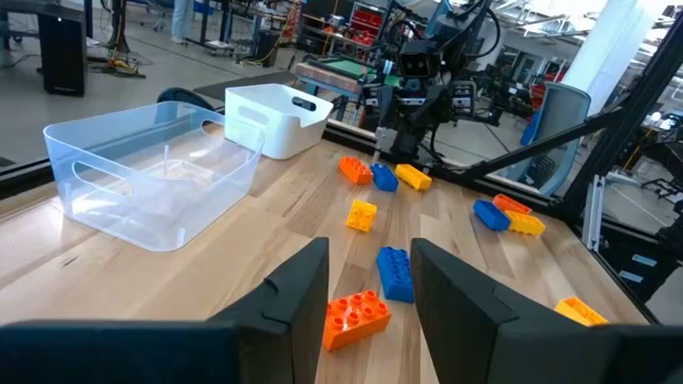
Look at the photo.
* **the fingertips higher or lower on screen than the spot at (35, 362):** higher
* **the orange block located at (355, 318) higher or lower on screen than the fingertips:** lower
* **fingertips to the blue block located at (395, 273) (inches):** 10.0
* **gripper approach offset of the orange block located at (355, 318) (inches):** 5.2
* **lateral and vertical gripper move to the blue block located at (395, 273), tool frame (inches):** right by 1.6; down by 5.5
